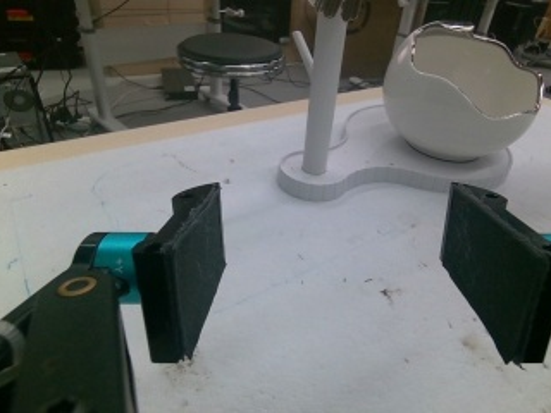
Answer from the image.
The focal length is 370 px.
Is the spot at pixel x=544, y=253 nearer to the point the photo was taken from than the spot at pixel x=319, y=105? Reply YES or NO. YES
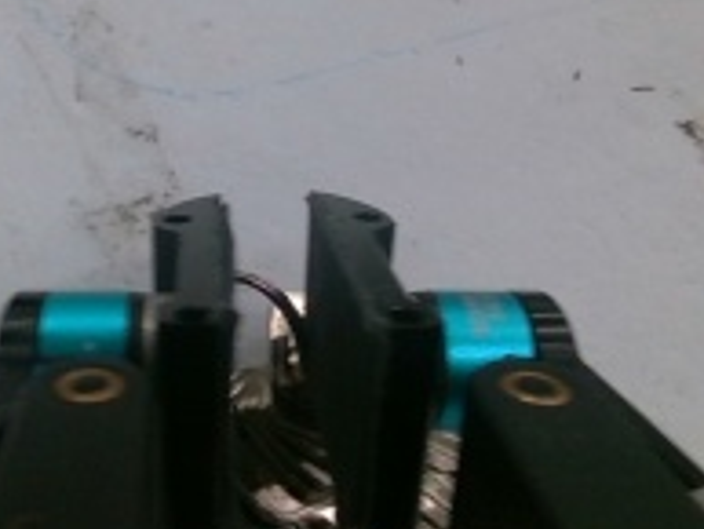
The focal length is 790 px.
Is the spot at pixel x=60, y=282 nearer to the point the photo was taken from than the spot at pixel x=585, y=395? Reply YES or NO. NO
